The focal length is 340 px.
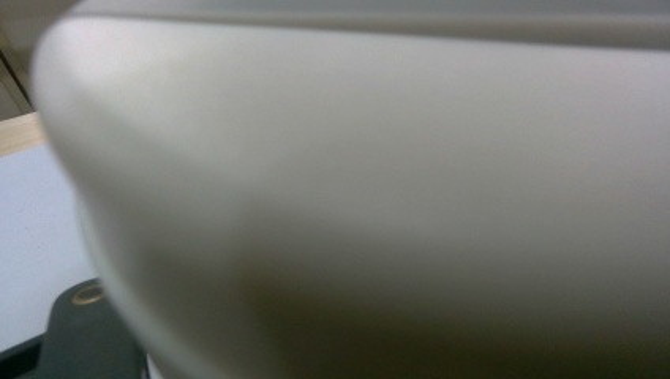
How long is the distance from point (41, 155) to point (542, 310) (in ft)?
0.864

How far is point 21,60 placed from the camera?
3.305 ft

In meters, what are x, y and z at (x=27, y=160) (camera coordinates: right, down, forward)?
(-0.183, -0.018, 0.202)

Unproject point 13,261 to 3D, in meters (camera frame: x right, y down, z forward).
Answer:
(-0.140, 0.031, 0.149)

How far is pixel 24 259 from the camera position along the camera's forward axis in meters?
0.149

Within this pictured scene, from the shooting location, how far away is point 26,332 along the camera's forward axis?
0.398 ft

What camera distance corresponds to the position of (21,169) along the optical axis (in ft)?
0.642

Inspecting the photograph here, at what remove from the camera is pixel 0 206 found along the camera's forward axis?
0.174 metres

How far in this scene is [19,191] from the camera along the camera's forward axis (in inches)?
7.17

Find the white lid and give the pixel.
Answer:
[356,196]

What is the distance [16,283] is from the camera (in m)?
0.140

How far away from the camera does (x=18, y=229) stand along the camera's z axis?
0.532ft
